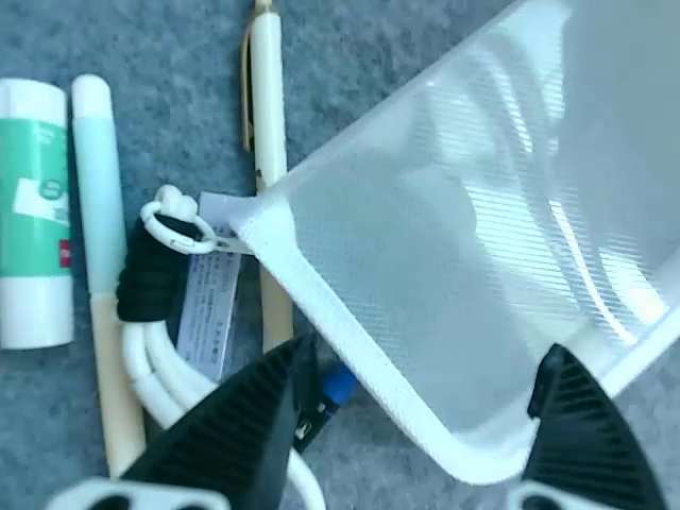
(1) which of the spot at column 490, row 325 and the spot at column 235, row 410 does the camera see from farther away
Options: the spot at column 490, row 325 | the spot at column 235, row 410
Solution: the spot at column 490, row 325
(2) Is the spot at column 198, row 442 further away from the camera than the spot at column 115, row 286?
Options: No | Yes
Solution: No
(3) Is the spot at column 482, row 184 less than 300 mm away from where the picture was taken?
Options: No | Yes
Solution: Yes
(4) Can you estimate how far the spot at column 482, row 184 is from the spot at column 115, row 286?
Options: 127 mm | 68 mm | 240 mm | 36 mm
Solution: 127 mm
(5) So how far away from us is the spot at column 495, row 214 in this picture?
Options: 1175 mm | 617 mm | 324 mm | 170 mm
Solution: 170 mm
